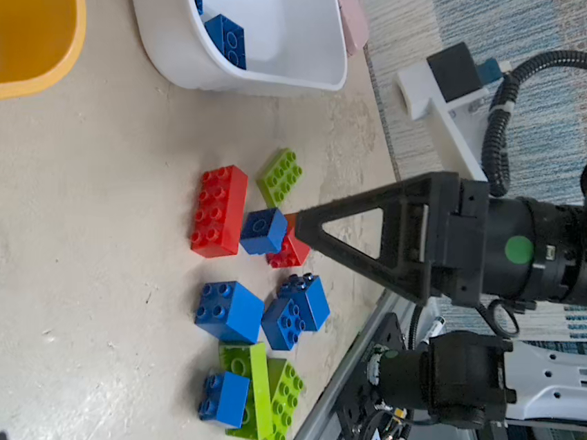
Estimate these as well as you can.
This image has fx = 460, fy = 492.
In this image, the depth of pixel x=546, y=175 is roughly 70 centimetres.
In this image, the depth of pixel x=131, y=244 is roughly 29 centimetres.
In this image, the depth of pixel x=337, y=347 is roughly 52 centimetres.
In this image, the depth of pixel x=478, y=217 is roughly 25 centimetres.
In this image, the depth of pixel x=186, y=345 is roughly 32 centimetres.
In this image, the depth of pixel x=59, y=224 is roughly 25 centimetres.
